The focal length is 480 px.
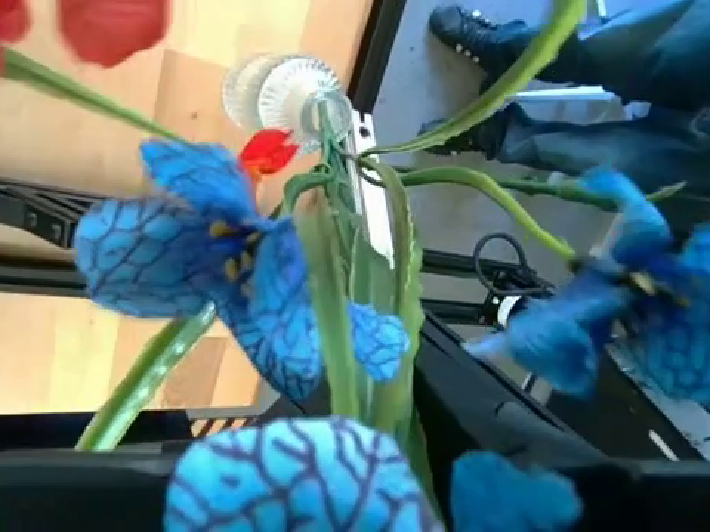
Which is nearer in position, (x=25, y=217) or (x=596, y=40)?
(x=25, y=217)

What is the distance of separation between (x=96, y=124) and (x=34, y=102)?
0.038m

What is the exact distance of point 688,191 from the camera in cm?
82.8

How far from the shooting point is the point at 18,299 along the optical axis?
13.21 inches

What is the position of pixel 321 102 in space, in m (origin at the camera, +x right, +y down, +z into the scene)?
(-0.019, -0.091, 0.267)

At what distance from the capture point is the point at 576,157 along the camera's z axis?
3.373ft

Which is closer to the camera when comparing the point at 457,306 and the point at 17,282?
the point at 17,282

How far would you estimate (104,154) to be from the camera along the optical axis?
32.8 centimetres

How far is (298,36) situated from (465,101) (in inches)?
44.95

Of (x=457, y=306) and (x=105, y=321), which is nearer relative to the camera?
(x=105, y=321)

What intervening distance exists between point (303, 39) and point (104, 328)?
0.921 ft

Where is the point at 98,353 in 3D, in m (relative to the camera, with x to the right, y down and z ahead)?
(-0.216, 0.074, 0.385)

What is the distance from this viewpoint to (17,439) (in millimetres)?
392

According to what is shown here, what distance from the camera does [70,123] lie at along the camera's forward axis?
0.309 metres

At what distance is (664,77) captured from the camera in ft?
2.692

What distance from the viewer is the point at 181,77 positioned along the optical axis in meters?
0.333

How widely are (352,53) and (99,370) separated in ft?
1.112
